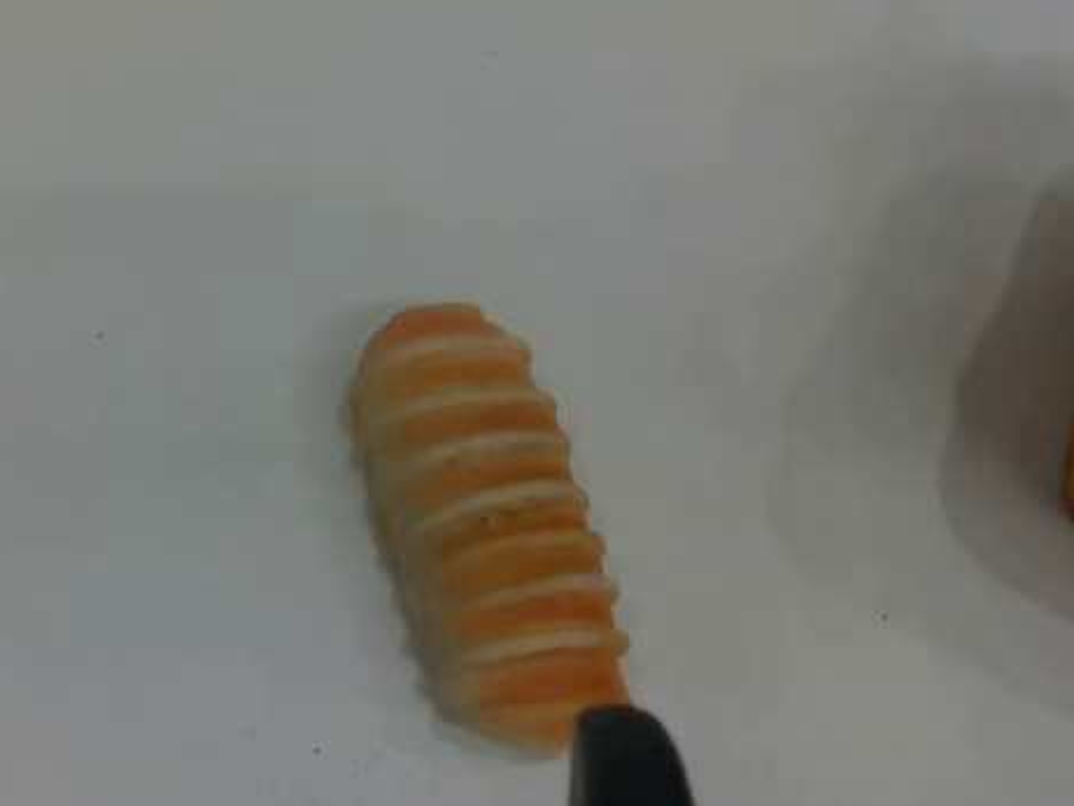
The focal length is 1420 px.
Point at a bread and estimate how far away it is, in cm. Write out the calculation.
Location: (478, 502)
Edges: (415, 308), (558, 748)
Apparent size = sqrt((558 - 415)^2 + (748 - 308)^2) = 463 px
Real size ≈ 12.9 cm
Distance = focal length * real size / apparent size = 1420 * 12.9 / 463 = 39.6 cm
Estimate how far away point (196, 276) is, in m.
0.45
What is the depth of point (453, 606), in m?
0.38
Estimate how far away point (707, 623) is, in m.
0.42
